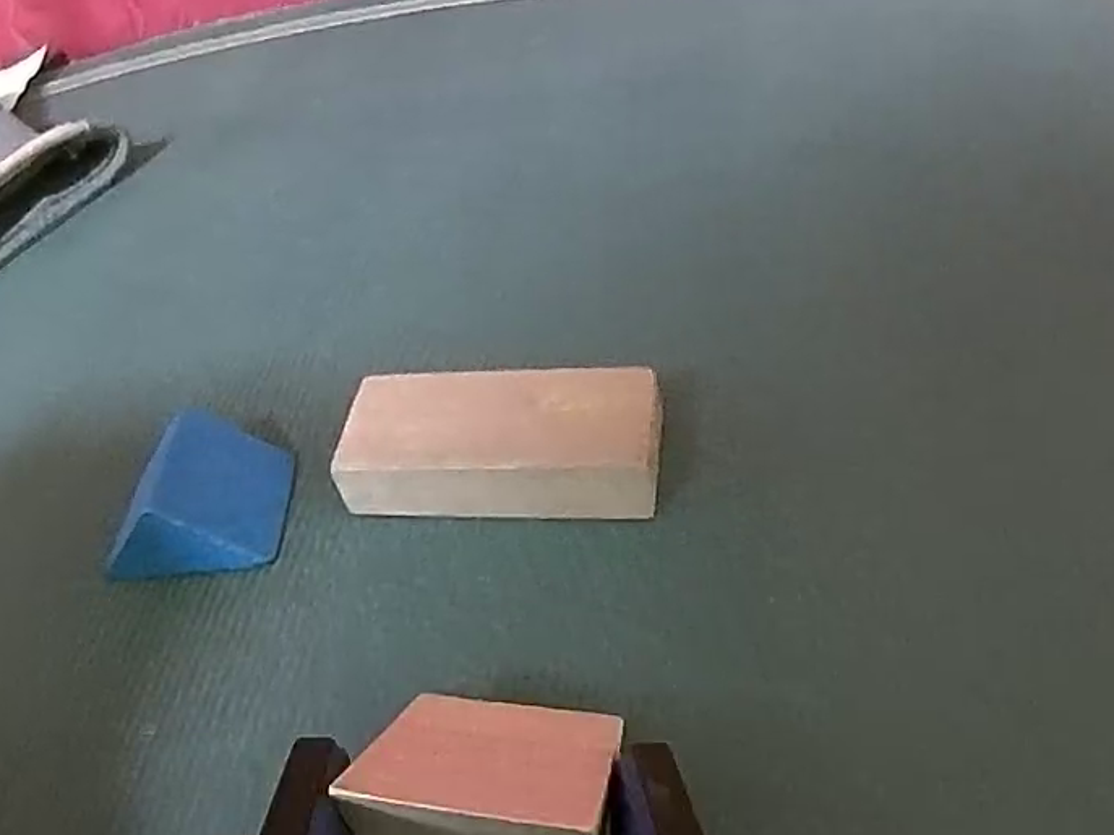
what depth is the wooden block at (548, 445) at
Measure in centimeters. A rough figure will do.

roughly 18 cm

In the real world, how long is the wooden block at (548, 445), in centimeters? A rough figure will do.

roughly 6 cm

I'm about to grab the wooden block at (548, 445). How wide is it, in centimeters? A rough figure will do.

roughly 3 cm

